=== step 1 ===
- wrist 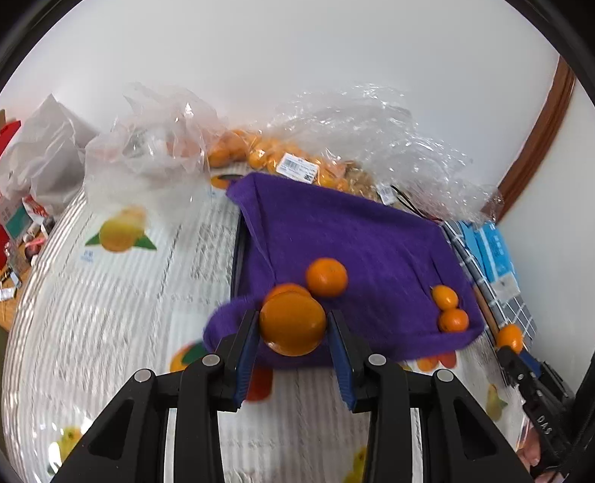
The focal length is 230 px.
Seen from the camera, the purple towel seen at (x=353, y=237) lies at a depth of 30 centimetres.
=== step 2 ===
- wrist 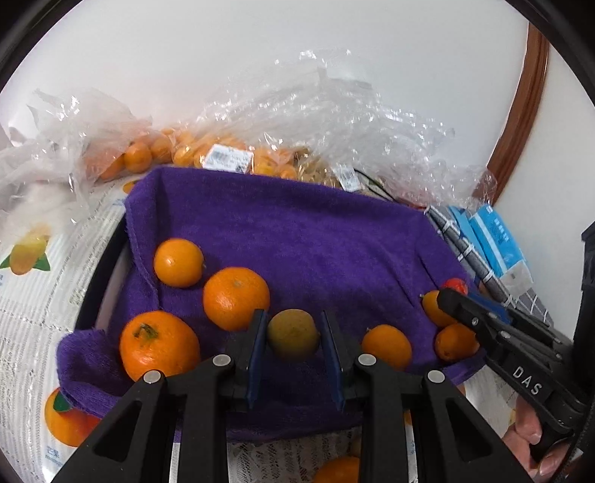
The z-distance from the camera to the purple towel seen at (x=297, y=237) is 22 centimetres.
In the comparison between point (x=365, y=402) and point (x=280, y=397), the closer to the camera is point (x=365, y=402).
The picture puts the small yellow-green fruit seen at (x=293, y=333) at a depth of 10 centimetres.
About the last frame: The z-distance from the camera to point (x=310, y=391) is 12 centimetres.
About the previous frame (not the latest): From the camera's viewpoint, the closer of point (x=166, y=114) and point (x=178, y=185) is point (x=166, y=114).
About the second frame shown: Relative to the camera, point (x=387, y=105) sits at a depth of 35 centimetres.
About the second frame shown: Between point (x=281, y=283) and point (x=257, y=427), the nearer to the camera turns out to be point (x=257, y=427).
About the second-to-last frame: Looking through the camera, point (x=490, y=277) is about 33 centimetres away.
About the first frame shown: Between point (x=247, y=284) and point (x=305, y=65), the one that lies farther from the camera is point (x=305, y=65).
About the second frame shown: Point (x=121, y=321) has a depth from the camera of 10 centimetres.
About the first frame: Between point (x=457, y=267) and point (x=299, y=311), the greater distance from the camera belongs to point (x=457, y=267).
